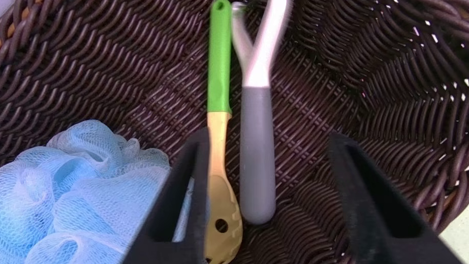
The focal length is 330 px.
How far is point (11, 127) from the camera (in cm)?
18.6
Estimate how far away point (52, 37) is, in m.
0.165
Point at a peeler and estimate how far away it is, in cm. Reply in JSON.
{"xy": [259, 176], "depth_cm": 18.6}
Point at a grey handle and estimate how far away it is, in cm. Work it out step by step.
Location: (257, 142)
Endpoints: (257, 87), (257, 224)
Span in the image = 224 - 87 = 137 px
Real span ≈ 7.9 cm
Depth = focal length * real span / span in the image = 330 * 7.9 / 137 = 19.0 cm
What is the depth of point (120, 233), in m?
0.137
